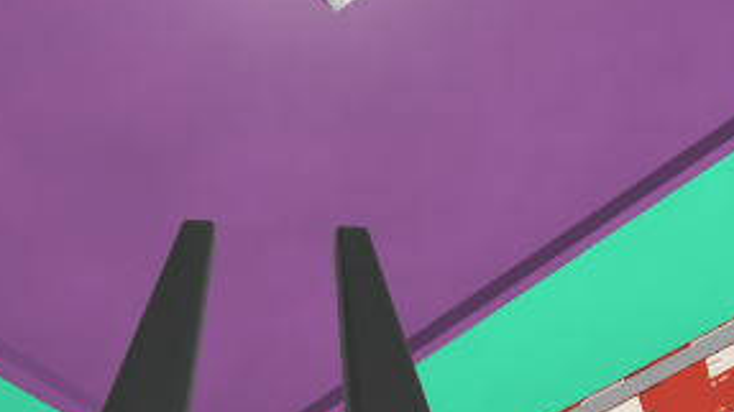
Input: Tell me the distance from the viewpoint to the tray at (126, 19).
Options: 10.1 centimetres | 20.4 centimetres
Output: 20.4 centimetres
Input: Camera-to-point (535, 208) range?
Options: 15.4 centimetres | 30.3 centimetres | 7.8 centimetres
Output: 30.3 centimetres
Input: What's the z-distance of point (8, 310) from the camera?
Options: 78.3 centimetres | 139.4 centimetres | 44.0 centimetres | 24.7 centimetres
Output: 24.7 centimetres
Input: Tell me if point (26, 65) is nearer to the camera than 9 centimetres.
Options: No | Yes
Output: No
